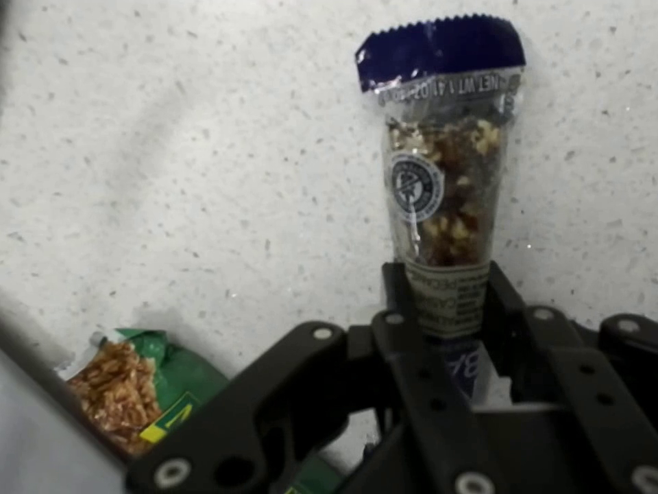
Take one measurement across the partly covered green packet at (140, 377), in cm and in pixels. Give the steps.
Actual size ≈ 4.0 cm
Edge pixels: (93, 422), (175, 345)
Size in the image = √((175 - 93)² + (422 - 345)²) = 112 px
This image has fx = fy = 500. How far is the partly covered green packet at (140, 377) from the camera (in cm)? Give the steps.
Distance = focal length × actual size / size in the image = 500 × 4.0 / 112 = 17.9 cm
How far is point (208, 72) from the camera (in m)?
0.155
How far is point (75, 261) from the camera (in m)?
0.183
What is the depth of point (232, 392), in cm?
9.9
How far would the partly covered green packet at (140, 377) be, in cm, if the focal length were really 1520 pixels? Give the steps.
Distance = focal length × actual size / size in the image = 1520 × 4.0 / 112 = 54.3 cm
